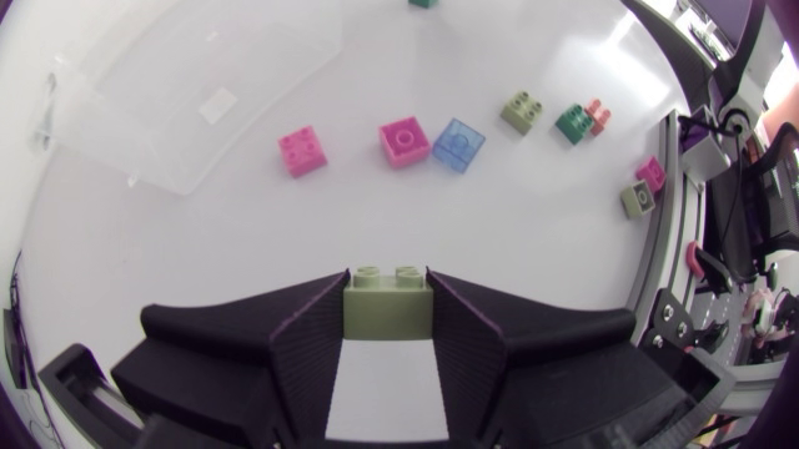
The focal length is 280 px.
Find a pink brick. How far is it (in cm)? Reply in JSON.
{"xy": [406, 144], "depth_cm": 21.3}
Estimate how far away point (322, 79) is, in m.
0.262
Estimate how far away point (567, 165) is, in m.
0.231
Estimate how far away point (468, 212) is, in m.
0.217
